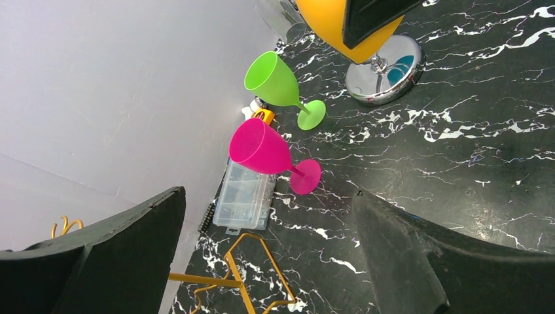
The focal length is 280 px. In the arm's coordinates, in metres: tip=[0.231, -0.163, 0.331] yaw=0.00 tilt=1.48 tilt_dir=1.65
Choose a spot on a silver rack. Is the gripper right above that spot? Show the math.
Silver rack: at (370, 88)
Where the gripper would land: (434, 278)
Gap right in the image ≈ -0.012 m
Gap up in the image ≈ 0.328 m
Image right, in the arm's axes = (cos(yaw), sin(yaw)) = (cos(0.00), sin(0.00)) = (1.000, 0.000)
Image up, in the arm's axes = (-sin(yaw), cos(yaw)) = (0.000, 1.000)
Move = gap right * image right + gap up * image up = -0.012 * (1.000, 0.000) + 0.328 * (0.000, 1.000) = (-0.012, 0.328) m
New position = tip + move = (0.231, -0.163) + (-0.012, 0.328) = (0.219, 0.165) m
Length of the move = sqrt((-0.012)^2 + 0.328^2) = 0.328 m
Lined up (within 0.02 m)? 0.328 >= 0.02, so no
